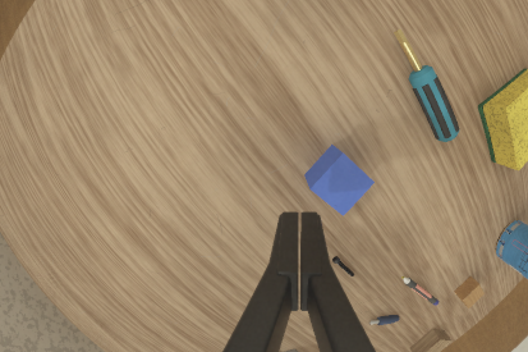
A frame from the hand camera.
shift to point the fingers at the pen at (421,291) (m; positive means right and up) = 0.125, -0.148
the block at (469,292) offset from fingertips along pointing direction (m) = 0.040
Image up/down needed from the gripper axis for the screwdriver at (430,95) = up
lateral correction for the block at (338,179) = right
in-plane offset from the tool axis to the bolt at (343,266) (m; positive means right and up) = 0.036, -0.096
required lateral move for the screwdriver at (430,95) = right
